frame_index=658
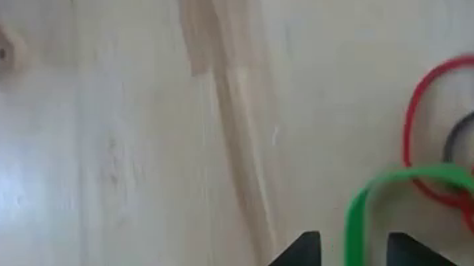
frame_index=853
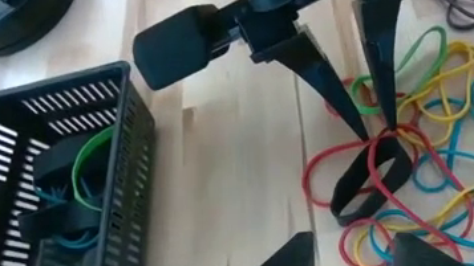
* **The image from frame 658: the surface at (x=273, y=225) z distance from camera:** 11.7cm
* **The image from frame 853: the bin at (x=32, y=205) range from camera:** 32.4cm
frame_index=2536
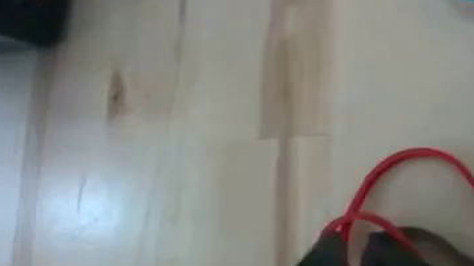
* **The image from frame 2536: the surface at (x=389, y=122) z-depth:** 11.2cm
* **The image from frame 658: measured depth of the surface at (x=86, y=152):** 13.9cm
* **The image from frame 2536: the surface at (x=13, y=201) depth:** 18.6cm
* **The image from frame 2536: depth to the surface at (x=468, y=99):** 10.2cm
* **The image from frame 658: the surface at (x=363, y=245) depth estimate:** 10.8cm
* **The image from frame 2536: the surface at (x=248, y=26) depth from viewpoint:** 14.4cm
